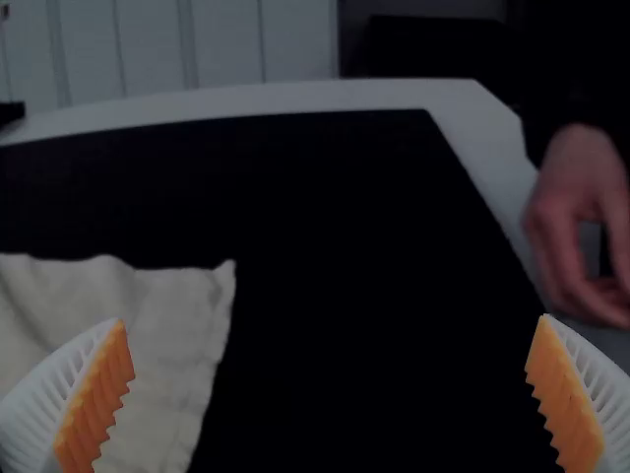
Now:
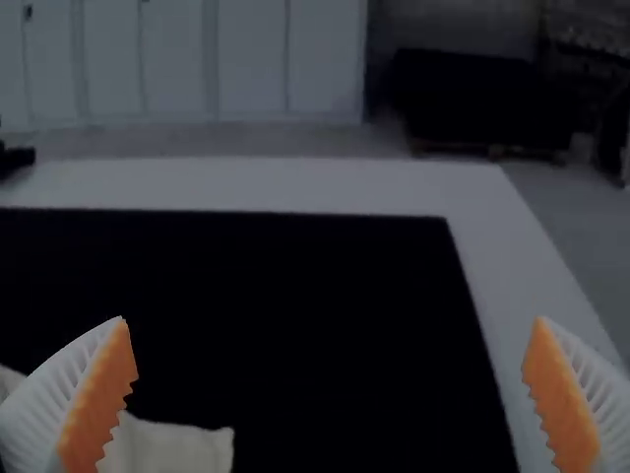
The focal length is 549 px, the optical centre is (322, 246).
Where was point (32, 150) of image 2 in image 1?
[22, 104]
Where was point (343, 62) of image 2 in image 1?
[316, 32]
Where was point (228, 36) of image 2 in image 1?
[202, 17]
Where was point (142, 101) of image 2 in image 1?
[121, 88]
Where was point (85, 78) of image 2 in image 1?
[64, 70]
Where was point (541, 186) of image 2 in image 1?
hidden
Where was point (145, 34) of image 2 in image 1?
[120, 22]
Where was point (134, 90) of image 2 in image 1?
[113, 77]
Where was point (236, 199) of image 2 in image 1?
[224, 112]
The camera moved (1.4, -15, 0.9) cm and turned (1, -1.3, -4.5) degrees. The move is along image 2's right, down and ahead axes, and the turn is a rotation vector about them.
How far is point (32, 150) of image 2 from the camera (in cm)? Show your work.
Same point in image 1: (22, 104)
Lens distortion: too large to triangulate
Estimated depth ≈ 107.4 cm
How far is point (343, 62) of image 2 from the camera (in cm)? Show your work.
Same point in image 1: (316, 32)
Lens distortion: too large to triangulate
Estimated depth ≈ 333.6 cm
